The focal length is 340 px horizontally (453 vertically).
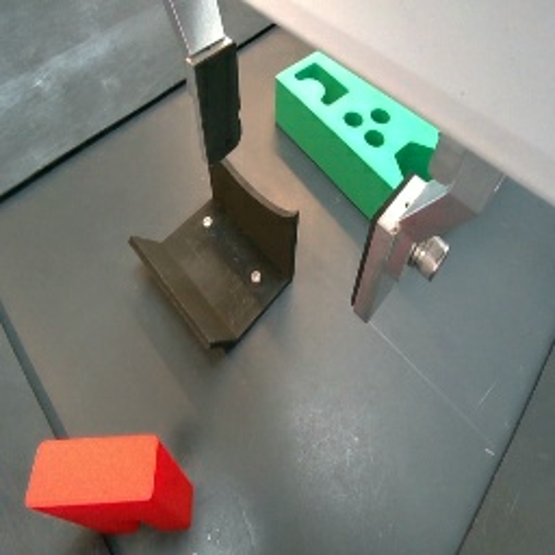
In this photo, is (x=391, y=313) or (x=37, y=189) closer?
(x=391, y=313)

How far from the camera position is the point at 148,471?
6.77 inches

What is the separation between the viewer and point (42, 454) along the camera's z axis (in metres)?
0.17

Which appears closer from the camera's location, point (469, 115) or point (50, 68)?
point (469, 115)

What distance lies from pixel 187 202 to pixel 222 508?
0.25 meters

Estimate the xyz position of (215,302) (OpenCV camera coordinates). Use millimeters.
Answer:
(-53, 18, 325)

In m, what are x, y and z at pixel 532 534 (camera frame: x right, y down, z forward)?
(0.171, 0.126, 0.220)

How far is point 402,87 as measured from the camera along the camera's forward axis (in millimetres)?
72

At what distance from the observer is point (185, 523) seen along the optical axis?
23.8 cm

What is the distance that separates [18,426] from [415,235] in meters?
0.30

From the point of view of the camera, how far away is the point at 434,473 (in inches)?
10.45

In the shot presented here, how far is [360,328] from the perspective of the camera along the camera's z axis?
0.32 metres

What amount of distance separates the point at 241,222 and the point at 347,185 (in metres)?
0.13

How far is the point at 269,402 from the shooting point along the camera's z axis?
0.953 ft

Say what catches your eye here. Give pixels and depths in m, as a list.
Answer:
- green board (328, 135): 0.378 m
- dark fixture (217, 272): 0.340 m

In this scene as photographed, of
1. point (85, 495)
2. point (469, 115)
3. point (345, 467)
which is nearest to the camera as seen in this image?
point (469, 115)

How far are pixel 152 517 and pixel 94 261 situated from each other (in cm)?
22.5

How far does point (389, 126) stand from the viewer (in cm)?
37.2
